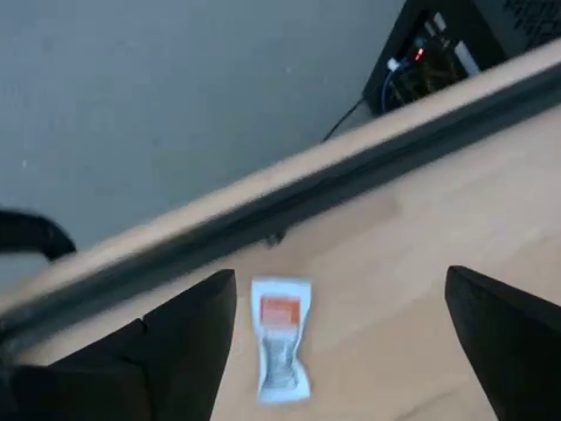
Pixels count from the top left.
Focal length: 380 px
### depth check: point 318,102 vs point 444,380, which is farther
point 318,102

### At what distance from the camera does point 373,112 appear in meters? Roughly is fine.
0.96 m

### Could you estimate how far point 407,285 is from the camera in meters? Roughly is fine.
0.20 m

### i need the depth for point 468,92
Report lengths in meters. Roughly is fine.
0.19 m

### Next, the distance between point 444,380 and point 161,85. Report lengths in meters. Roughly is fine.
1.00 m

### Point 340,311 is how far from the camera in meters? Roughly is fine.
0.20 m

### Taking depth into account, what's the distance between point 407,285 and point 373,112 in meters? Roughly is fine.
0.83 m

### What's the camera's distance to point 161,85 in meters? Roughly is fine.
1.01 m

